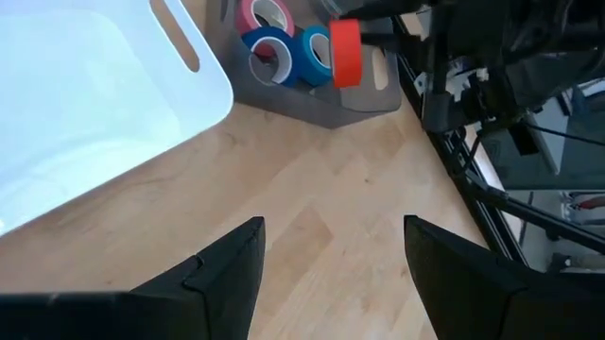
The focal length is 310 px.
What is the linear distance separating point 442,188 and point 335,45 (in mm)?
343

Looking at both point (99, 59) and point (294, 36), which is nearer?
point (99, 59)

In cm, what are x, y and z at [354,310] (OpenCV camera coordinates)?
(5.3, 14.9, 33.0)

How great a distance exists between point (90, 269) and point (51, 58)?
0.15 m

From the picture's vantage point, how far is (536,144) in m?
0.73

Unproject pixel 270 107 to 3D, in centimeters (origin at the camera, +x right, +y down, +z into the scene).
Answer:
(-3.4, -6.6, 30.8)

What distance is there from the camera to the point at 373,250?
0.37 metres

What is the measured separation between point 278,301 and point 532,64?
1.433ft

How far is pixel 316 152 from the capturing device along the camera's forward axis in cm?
34.7

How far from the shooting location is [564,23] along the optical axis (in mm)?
221

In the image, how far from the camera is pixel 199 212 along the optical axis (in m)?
0.25

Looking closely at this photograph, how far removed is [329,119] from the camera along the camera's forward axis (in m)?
0.34

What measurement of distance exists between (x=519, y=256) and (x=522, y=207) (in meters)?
0.16

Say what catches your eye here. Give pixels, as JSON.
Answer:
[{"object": "lighter blue ring", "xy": [312, 56]}]

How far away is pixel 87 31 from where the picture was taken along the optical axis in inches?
8.85

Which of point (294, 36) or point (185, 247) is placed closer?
point (185, 247)

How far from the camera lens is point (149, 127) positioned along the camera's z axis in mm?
238

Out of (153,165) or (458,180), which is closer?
(153,165)
